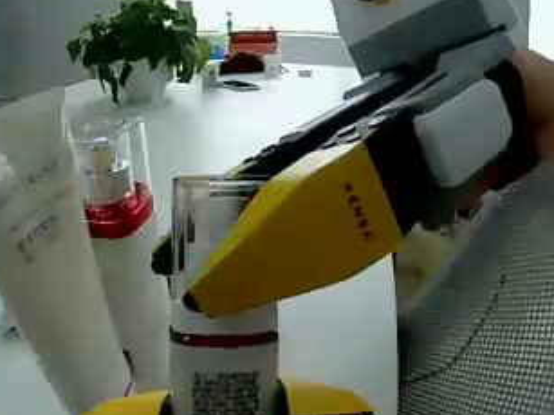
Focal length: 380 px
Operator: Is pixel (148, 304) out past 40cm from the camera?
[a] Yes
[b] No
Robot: b
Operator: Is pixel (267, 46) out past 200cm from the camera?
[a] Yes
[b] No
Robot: b
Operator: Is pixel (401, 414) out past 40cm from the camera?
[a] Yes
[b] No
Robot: b
